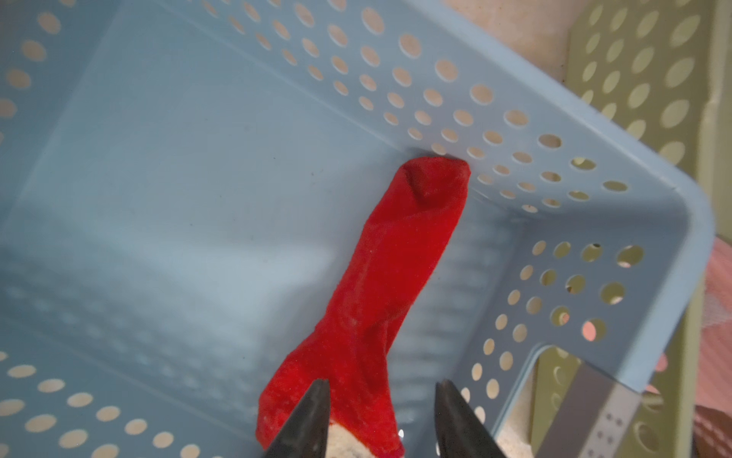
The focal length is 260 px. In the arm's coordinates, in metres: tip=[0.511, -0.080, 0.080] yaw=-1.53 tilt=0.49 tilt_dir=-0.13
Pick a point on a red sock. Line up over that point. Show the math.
Red sock: pixel (396, 257)
Spot straight below the gripper: (366, 332)
Error right in the picture ≈ 0.012 m
Error up in the picture ≈ 0.044 m
Picture right, in the arm's axes = (cos(yaw), sin(yaw)) = (cos(-1.53), sin(-1.53)) = (0.041, -0.999)
Picture up, in the arm's axes = (-sin(yaw), cos(yaw)) = (0.999, 0.041)
Move = error right × picture right + error up × picture up = 0.012 × (0.041, -0.999) + 0.044 × (0.999, 0.041) = (0.044, -0.010) m
New position = tip + move = (0.511, -0.080) + (0.044, -0.010) = (0.555, -0.090) m
Length of the move = √(0.044² + (-0.010)²) = 0.045 m
Lined up to begin with (within 0.02 m)? 0.045 ≥ 0.02, so no
